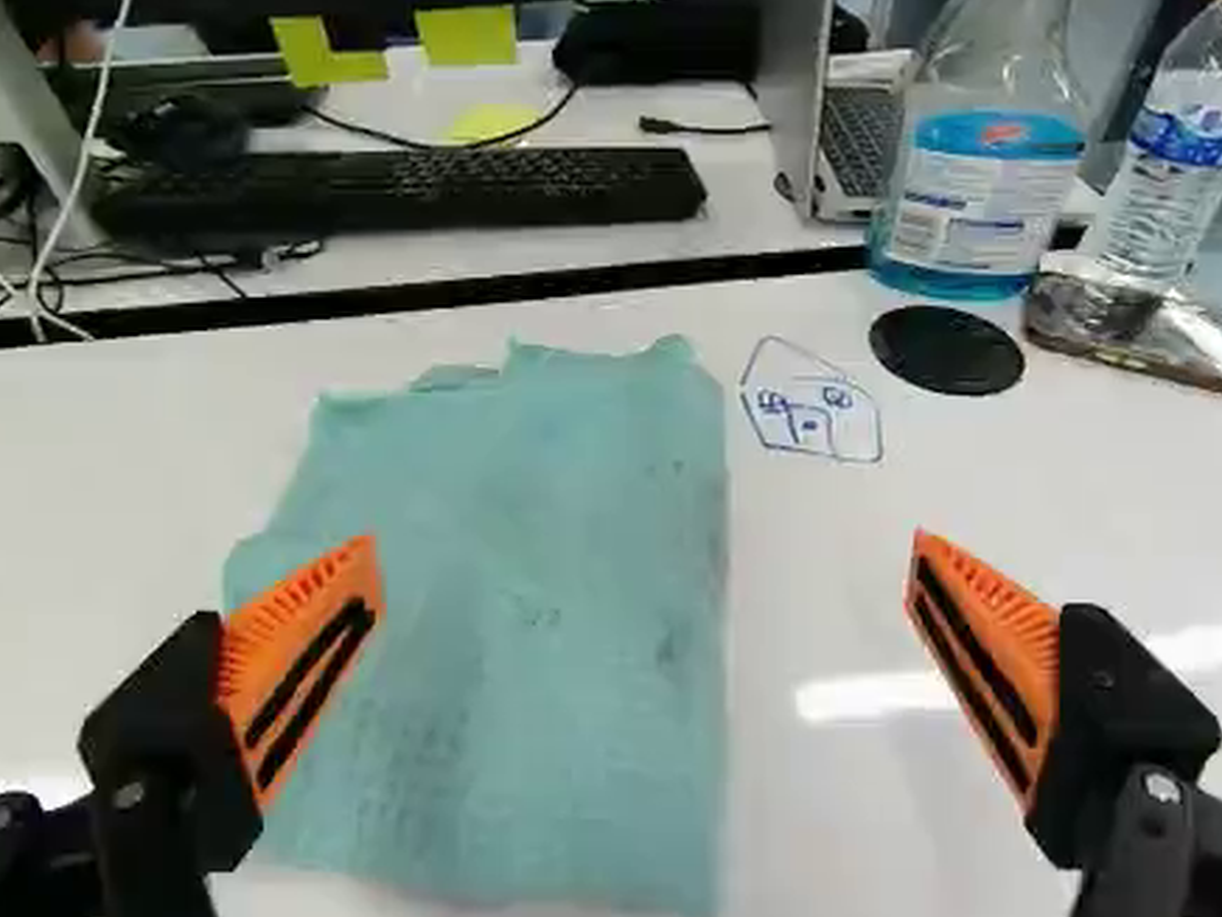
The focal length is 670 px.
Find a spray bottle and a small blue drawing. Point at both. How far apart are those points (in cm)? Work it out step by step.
Spray bottle: at (999, 71), depth ≈ 37.0 cm
Small blue drawing: at (811, 402), depth ≈ 37.8 cm
Gap in the image plane ≈ 21.1 cm
Depth gap = 37.8 − 37.0 = 0.8 cm
Distance = √(gap in the image plane² + depth gap²) = √(21.1² + 0.8²) = 21.1 cm
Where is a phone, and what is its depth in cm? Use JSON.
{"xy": [1184, 337], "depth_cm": 40.1}
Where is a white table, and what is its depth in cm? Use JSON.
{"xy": [26, 545], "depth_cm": 29.2}
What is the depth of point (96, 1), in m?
0.444
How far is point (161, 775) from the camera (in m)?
0.106
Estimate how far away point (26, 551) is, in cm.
29.0
